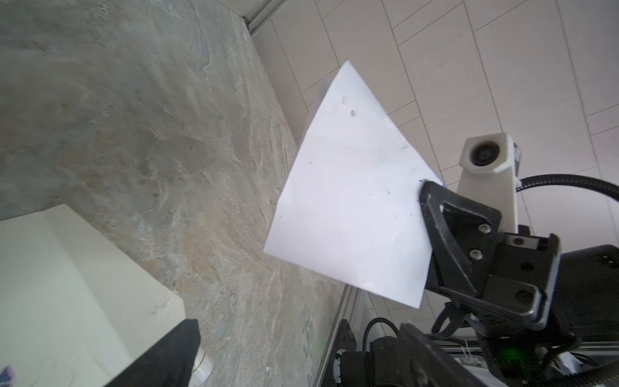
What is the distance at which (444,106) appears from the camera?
1.659 feet

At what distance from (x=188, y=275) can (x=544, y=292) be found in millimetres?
307

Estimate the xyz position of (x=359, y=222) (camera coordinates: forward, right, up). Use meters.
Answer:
(0.115, 0.033, -0.008)

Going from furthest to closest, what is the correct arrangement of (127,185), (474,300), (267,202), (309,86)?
(309,86)
(267,202)
(127,185)
(474,300)

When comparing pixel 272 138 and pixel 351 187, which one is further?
pixel 272 138

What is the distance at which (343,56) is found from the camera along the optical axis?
0.556 meters

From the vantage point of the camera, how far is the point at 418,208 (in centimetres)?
14.1

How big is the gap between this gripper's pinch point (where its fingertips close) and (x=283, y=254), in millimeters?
31

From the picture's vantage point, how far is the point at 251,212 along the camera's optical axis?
0.366 meters

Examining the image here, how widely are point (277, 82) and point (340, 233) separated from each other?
0.645m

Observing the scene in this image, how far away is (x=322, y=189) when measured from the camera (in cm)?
10.1

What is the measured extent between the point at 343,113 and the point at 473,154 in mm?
175

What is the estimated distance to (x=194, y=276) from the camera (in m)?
0.254

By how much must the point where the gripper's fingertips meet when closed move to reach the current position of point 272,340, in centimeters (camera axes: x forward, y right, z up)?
(22.7, -3.8, -13.6)

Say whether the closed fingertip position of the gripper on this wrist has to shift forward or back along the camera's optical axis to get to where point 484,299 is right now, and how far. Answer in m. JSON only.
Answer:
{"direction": "forward", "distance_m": 0.053}

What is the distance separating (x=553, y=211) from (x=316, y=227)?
67.9 centimetres

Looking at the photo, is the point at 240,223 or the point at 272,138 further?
the point at 272,138

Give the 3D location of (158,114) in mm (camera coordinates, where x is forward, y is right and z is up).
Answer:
(277, -180, 111)

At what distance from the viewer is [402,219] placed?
13.2cm

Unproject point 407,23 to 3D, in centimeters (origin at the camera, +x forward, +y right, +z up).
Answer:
(48.8, 24.6, 38.5)

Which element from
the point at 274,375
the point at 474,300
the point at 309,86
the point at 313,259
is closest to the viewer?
the point at 313,259

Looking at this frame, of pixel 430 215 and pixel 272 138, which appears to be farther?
pixel 272 138

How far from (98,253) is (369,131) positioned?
23.7cm

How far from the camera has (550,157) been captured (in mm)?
461

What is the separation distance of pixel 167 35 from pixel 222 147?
174 mm

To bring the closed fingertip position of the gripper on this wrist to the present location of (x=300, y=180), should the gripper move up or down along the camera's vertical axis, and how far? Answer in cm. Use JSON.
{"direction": "up", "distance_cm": 6.1}

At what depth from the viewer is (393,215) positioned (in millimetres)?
128
